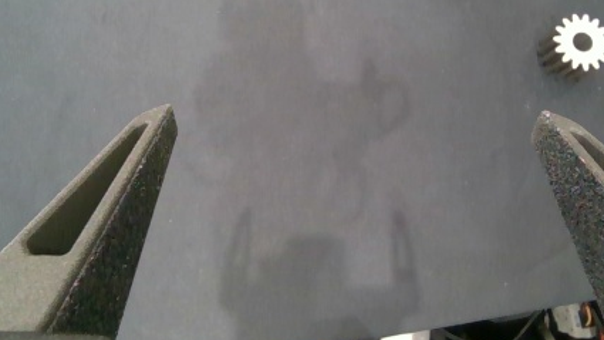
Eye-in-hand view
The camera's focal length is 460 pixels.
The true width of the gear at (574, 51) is 45mm.
